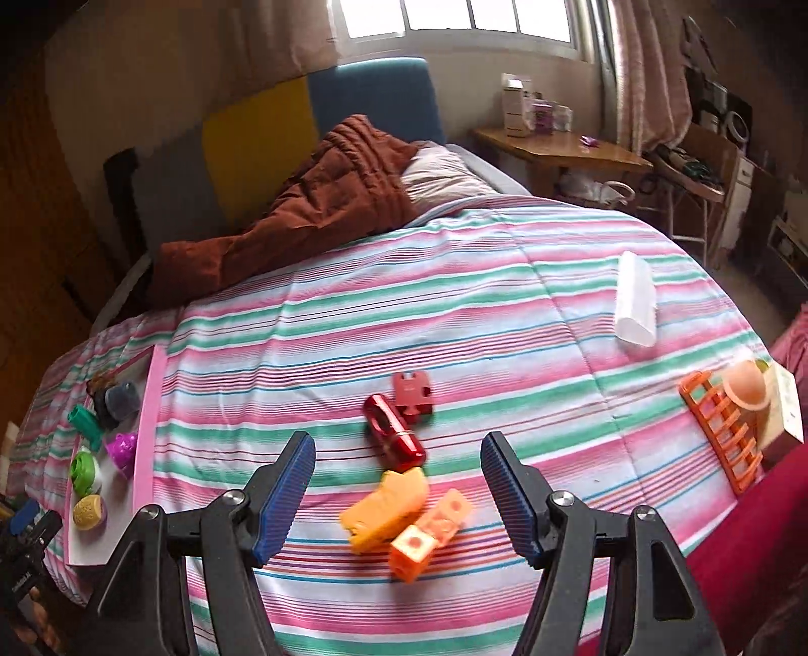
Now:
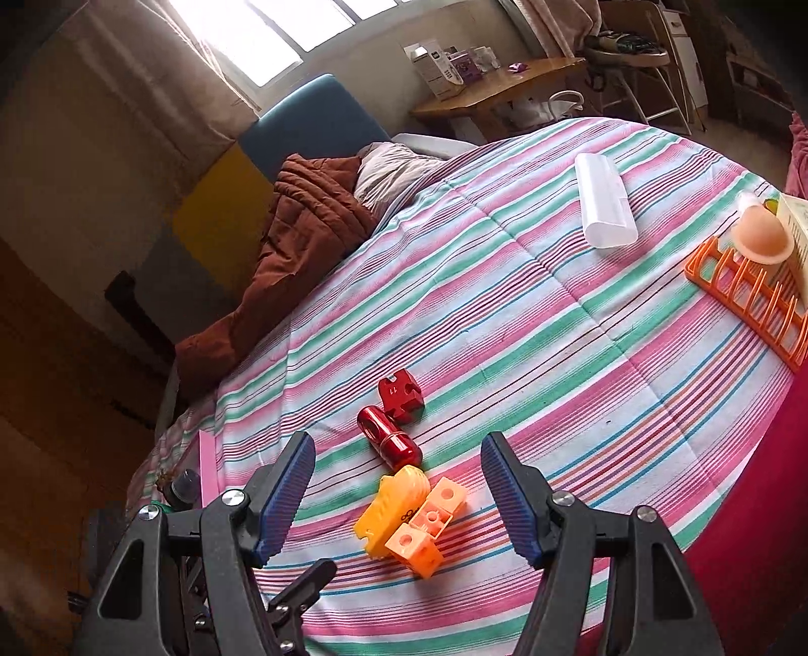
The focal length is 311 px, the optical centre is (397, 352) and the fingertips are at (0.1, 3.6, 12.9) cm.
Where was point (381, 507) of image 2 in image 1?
[381, 503]
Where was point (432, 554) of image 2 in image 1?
[430, 560]
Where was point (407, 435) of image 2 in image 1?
[415, 435]
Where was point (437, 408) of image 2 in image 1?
[449, 420]
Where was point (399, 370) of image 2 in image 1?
[416, 370]
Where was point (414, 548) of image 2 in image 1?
[423, 552]
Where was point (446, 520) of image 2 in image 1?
[451, 530]
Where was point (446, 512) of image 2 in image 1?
[452, 523]
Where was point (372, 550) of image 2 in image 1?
[359, 544]
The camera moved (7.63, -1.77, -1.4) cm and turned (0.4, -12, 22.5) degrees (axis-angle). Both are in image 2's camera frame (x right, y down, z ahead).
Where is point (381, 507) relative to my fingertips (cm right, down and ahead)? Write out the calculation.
Match in image 1: (381, 503)
Lens distortion: small
Corrected for the turn = (381, 503) rotated by (-0.4, 12, -22.5) degrees = (507, 492)
Parallax in x = 507 − 381 = 126 px
Pixels from centre = 507 − 397 = 110 px
Depth = (focal length × move right − pixels from centre × move ahead) ÷ parallax = (311 × 7.63 − 110 × (-1.4)) ÷ 126 = (2372.93 − (-154)) ÷ 126 = 2526.93 ÷ 126 = 20.1 cm
Right of the camera ≈ -1.1 cm
Down from the camera ≈ 11.1 cm
Offset = (right, down, depth) − fingertips = (-1.1, 11.1, 20.1) − (0.1, 3.6, 12.9) = (-1.2, 7.5, 7.2) cm
Between the fingers? no
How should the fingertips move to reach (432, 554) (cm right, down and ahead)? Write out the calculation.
Match in image 1: (430, 560)
Lens distortion: too large to triangulate
Estimated depth ≈ 15.7 cm
Right of the camera ≈ 2.1 cm
Down from the camera ≈ 12.1 cm
Offset = (right, down, depth) − fingertips = (2.1, 12.1, 15.7) − (0.1, 3.6, 12.9) = (2.0, 8.5, 2.8) cm
Between the fingers? no
